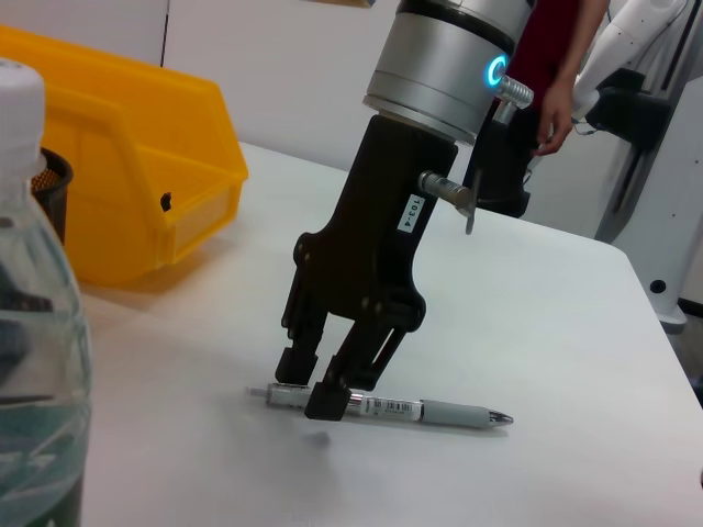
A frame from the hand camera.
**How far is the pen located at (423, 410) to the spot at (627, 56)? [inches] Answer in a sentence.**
The direct distance between the pen located at (423, 410) and the spot at (627, 56) works out to 64.9 in.

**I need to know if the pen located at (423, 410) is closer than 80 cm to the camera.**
Yes.

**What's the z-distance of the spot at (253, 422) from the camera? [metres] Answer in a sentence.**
The spot at (253, 422) sits 0.337 m from the camera.

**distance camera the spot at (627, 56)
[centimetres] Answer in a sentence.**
The spot at (627, 56) is at a depth of 173.1 cm.

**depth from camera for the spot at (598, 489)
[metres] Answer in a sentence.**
From where the picture was taken, the spot at (598, 489) is about 0.350 m away.

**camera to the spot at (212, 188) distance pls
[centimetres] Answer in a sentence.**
The depth of the spot at (212, 188) is 46.0 cm.

